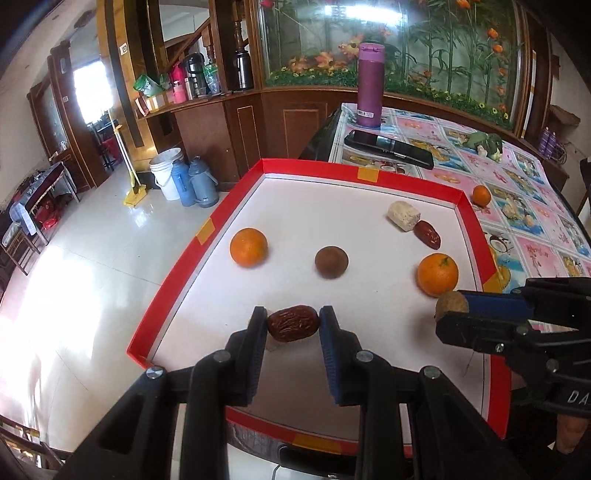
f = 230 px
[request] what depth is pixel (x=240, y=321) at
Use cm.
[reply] 15.9 cm
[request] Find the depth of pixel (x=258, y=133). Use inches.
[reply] 54.5 in
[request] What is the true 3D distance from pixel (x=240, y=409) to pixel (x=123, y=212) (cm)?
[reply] 229.4 cm
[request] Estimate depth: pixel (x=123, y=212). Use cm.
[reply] 170.8 cm
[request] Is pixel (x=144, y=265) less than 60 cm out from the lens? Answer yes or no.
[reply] no
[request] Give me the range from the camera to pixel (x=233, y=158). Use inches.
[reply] 56.5 in
